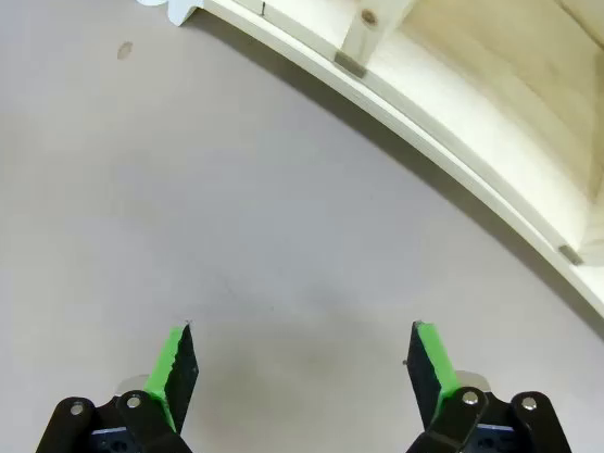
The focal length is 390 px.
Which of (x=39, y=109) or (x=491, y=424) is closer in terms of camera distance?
(x=491, y=424)

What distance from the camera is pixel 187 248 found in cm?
24.6

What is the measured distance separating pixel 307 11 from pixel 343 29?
2.4 cm

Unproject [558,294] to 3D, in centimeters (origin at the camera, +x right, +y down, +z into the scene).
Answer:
(22.0, 5.8, 28.4)

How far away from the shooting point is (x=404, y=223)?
0.27 meters

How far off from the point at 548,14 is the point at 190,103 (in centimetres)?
28.9

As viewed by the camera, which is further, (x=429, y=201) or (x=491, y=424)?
(x=429, y=201)

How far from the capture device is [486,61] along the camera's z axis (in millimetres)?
222

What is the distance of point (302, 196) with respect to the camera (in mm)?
262

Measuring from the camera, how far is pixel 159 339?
23.4 cm

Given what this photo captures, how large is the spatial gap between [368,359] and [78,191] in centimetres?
22.8

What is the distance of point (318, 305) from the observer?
0.25 metres

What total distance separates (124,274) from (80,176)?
0.248 feet

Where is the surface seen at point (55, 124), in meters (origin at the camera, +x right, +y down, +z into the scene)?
(-0.180, -0.075, 0.243)

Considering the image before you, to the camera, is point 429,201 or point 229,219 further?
point 429,201

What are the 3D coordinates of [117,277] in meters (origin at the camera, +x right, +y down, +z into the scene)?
(-0.119, 0.033, 0.235)

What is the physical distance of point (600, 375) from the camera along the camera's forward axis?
0.28m

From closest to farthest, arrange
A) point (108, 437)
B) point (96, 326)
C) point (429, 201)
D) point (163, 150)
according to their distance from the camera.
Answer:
point (108, 437), point (96, 326), point (163, 150), point (429, 201)

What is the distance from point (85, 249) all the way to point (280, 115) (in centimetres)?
16.3

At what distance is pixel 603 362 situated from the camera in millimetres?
284

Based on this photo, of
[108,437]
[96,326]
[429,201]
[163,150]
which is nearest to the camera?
[108,437]

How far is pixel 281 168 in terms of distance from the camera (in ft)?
0.86

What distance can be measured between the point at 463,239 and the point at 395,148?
0.08m
